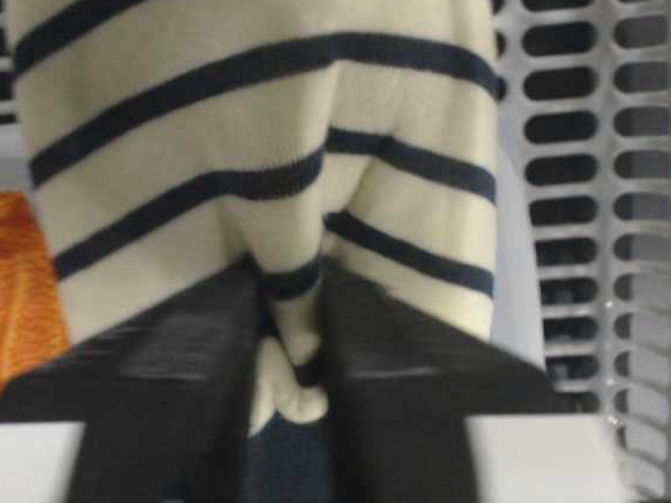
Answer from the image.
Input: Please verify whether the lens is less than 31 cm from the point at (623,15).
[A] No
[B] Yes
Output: B
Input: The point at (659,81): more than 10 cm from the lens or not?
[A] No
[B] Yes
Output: B
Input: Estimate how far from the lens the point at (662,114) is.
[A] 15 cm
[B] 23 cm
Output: B
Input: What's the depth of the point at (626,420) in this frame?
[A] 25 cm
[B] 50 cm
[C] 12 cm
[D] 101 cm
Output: A
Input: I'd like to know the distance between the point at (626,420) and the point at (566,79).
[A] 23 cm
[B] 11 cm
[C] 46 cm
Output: B
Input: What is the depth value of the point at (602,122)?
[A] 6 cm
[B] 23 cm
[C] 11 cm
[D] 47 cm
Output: B
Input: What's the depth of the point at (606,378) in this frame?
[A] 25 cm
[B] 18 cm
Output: A
